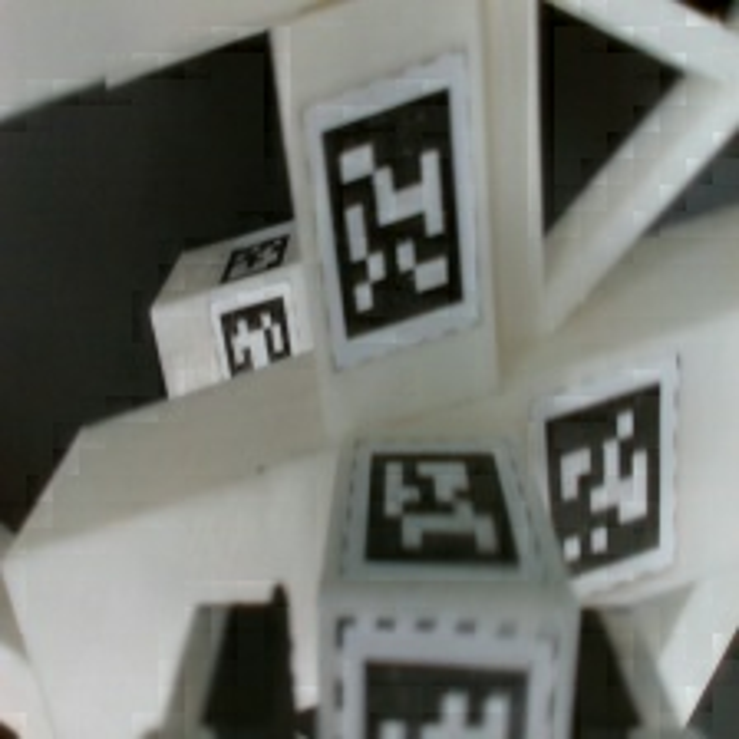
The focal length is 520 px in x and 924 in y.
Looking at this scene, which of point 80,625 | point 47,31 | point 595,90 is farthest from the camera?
point 595,90

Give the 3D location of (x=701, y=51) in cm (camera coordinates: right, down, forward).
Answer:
(5.4, -2.9, 8.7)

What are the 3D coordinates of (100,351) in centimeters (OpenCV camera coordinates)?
(-10.2, -0.3, 19.4)

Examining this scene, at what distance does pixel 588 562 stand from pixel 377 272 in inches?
2.03

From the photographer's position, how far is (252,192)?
0.594ft

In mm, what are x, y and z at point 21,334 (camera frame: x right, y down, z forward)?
(-130, -6, 192)

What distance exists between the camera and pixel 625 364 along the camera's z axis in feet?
0.299

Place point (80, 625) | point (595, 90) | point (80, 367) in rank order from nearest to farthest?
1. point (80, 625)
2. point (595, 90)
3. point (80, 367)

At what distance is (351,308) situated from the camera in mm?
88

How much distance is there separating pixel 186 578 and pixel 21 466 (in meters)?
0.150

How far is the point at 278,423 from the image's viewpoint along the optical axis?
0.102m

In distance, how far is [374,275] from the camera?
0.285ft

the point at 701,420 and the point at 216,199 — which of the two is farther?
the point at 216,199

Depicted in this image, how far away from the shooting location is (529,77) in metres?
0.087

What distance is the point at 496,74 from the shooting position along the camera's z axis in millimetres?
86

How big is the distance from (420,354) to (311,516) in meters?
0.026

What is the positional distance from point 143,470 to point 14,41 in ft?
0.155

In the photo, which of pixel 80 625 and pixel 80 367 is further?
pixel 80 367

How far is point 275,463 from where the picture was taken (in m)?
0.094

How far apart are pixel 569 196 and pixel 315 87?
129 millimetres

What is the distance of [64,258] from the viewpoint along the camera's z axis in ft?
0.609
